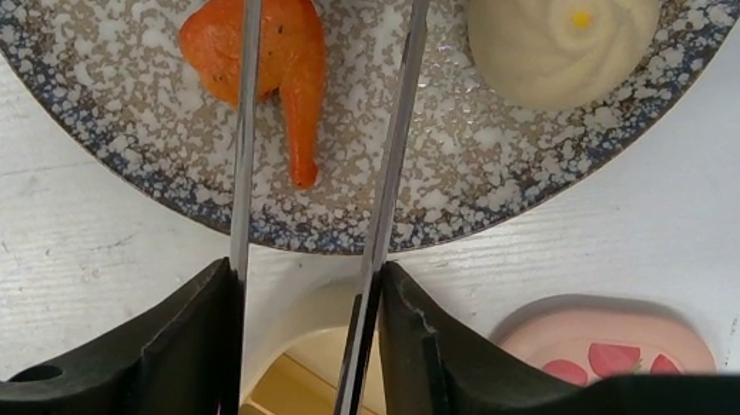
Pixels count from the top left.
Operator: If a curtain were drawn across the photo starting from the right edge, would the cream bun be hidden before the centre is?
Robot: yes
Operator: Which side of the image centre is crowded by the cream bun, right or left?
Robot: right
